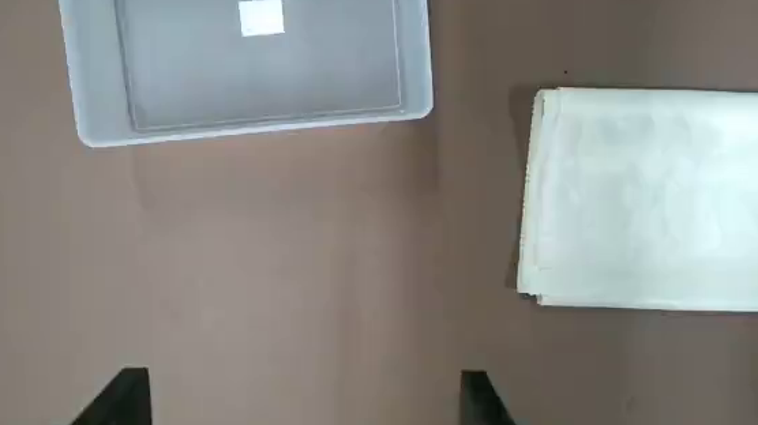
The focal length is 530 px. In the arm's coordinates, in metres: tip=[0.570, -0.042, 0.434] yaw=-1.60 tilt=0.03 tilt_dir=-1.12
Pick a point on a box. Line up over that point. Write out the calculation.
Box: pixel (254, 126)
Spot straight below the gripper: (325, 208)
Offset right in the picture: about -0.065 m
Offset up in the picture: about 0.088 m
Picture right, in the arm's axes = (cos(yaw), sin(yaw)) = (cos(-1.60), sin(-1.60)) = (-0.029, -1.000)
Picture up, in the arm's axes = (-sin(yaw), cos(yaw)) = (1.000, -0.029)
Move = offset right * picture right + offset up * picture up = -0.065 * (-0.029, -1.000) + 0.088 * (1.000, -0.029) = (0.090, 0.062) m
New position = tip + move = (0.570, -0.042) + (0.090, 0.062) = (0.660, 0.020) m
Length of the move = sqrt(0.090^2 + 0.062^2) = 0.109 m
Lined up to begin with (within 0.02 m)? 0.109 >= 0.02, so no
